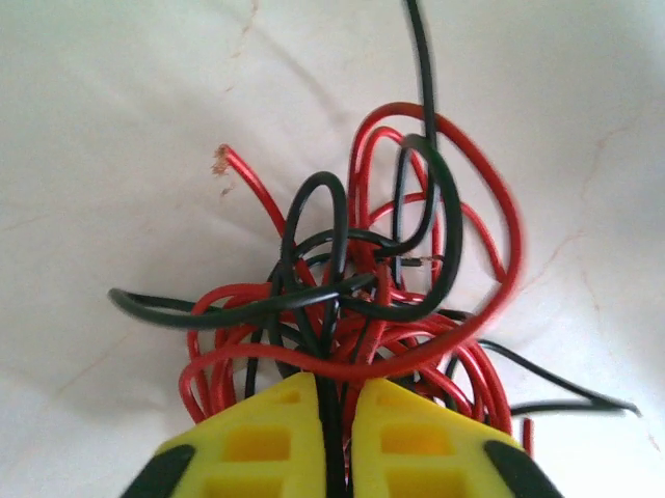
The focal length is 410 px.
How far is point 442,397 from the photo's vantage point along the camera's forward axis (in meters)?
0.132

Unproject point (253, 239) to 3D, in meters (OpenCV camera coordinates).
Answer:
(-0.026, -0.003, 0.134)

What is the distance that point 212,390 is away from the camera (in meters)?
0.119

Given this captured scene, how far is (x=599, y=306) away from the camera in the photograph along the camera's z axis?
0.183 metres

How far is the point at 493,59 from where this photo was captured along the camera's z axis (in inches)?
6.63

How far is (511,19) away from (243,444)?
0.190 meters

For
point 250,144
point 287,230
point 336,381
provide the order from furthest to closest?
point 250,144
point 287,230
point 336,381

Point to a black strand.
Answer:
(330, 415)

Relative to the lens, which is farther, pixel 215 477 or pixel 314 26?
pixel 314 26

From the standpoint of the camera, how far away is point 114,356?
0.392 ft

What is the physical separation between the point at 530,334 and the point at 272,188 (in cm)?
12.2

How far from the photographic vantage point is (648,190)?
19.6cm

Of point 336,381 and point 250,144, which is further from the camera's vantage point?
point 250,144

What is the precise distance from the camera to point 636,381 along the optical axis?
189mm

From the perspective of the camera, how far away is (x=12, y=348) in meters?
0.111

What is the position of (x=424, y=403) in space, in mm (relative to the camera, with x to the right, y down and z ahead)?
(17, 30, 78)

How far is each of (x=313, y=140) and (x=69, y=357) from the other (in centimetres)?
10.0

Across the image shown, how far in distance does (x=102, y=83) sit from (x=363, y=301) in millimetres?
101
